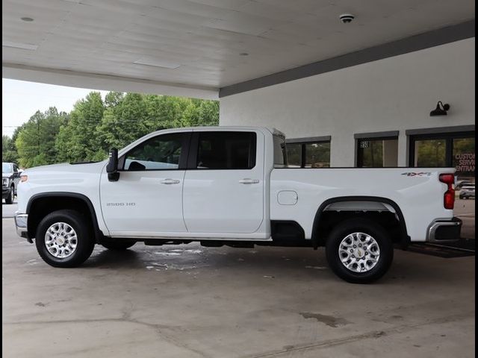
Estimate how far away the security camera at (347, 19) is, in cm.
978.1
